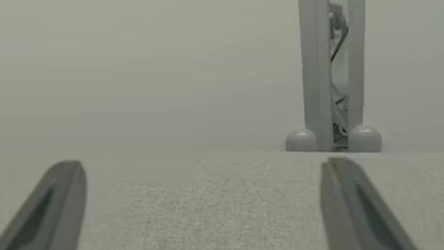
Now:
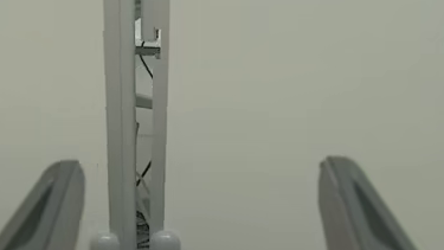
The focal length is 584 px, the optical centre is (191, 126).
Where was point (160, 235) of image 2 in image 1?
[359, 129]
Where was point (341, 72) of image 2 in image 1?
out of view
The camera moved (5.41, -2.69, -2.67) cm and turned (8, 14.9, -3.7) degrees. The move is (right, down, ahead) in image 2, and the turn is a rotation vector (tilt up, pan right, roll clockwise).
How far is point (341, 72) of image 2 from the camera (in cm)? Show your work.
Match in image 1: out of view, so can't triangulate
Estimated depth ≈ 67.6 cm
